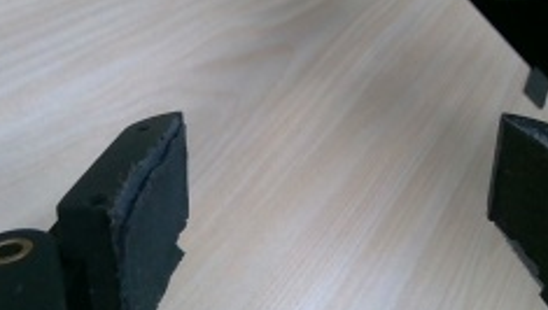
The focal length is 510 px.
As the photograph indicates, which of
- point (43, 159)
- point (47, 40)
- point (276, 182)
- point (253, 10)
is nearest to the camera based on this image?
point (43, 159)

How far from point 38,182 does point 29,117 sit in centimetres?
2.8

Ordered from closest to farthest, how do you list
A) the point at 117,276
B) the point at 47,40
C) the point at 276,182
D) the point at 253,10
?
the point at 117,276, the point at 47,40, the point at 276,182, the point at 253,10

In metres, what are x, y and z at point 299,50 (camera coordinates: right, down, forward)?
(0.015, -0.061, 0.293)

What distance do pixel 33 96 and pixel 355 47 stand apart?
19.2 cm

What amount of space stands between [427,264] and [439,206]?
0.129 ft

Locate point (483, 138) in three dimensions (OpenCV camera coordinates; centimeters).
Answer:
(14.6, -1.1, 34.4)

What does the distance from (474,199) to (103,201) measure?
0.944ft

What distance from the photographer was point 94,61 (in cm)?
22.5

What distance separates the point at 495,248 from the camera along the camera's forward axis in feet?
0.992

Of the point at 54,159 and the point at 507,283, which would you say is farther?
the point at 507,283

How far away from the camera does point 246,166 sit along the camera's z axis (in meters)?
0.242

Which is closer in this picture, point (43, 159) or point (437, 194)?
point (43, 159)

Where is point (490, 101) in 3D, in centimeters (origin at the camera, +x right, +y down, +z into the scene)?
(16.2, -4.0, 36.9)

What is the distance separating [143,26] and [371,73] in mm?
145

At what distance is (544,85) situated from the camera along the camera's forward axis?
41.7 cm

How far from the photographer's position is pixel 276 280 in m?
0.224

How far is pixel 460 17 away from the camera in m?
0.402

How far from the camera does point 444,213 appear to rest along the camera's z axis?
294 millimetres

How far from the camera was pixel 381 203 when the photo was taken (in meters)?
0.273

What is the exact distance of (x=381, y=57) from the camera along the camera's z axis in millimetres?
328

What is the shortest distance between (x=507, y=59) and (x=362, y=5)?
0.493ft

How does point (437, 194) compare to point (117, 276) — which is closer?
point (117, 276)
